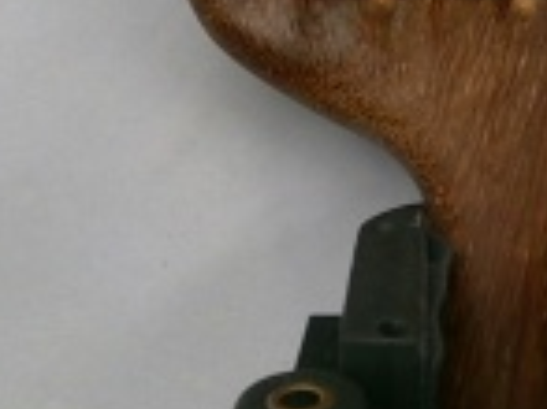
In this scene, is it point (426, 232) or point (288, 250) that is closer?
point (426, 232)

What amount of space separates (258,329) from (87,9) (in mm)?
56

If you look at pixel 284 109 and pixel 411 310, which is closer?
pixel 411 310

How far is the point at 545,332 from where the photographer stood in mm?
83

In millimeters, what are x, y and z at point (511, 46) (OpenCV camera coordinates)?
(26, -17, 85)

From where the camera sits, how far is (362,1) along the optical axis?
8.9cm

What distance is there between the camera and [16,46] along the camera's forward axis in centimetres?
13.3

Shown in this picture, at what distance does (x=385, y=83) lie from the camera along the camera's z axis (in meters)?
0.087

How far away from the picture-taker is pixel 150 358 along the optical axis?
0.119 meters

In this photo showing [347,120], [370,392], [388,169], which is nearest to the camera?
[370,392]

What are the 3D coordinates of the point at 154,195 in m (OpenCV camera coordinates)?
(-0.017, -0.001, 0.124)

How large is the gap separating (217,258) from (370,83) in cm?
4.2

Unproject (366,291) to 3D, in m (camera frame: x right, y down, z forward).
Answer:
(0.009, 0.008, 0.077)

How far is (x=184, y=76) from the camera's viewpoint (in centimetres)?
12.6

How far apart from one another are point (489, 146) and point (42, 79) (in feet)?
0.244

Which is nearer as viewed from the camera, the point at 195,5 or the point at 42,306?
the point at 195,5

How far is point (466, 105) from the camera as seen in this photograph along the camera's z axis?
0.086m

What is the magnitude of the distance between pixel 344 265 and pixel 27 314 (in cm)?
4.6

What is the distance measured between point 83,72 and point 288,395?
7.6cm

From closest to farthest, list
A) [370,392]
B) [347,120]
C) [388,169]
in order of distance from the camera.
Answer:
[370,392], [347,120], [388,169]

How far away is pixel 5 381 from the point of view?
0.123 metres

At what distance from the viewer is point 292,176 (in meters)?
0.119
